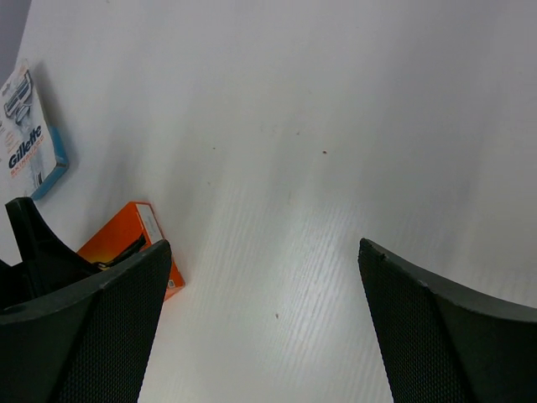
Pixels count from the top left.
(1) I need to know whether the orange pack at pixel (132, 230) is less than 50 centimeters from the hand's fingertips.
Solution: yes
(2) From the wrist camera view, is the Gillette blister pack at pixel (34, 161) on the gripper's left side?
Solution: yes
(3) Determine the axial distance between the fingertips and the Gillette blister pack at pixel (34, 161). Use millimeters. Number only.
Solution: 234
